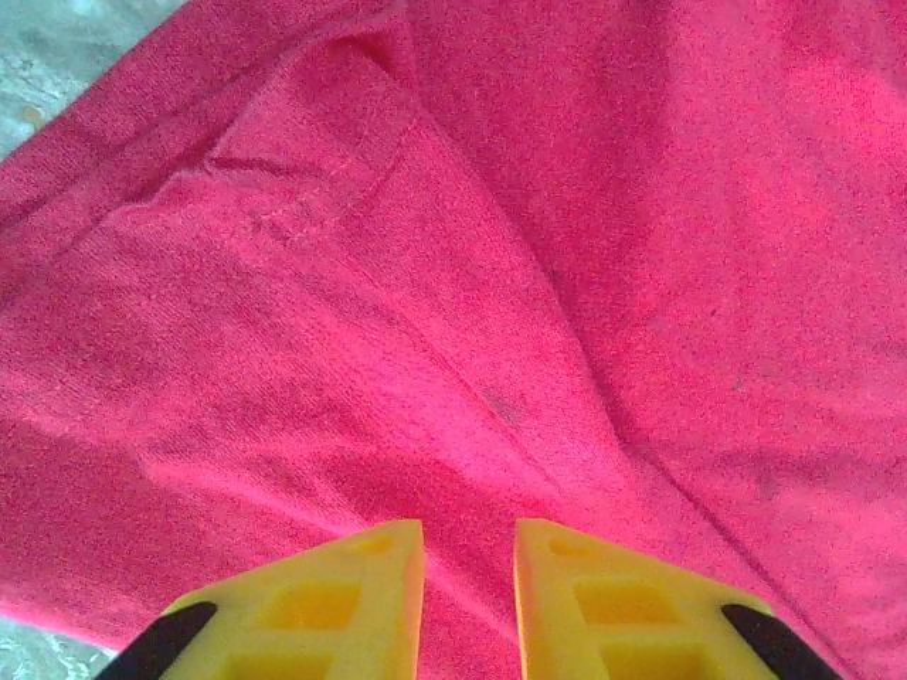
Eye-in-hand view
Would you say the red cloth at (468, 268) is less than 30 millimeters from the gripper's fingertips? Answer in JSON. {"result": false}
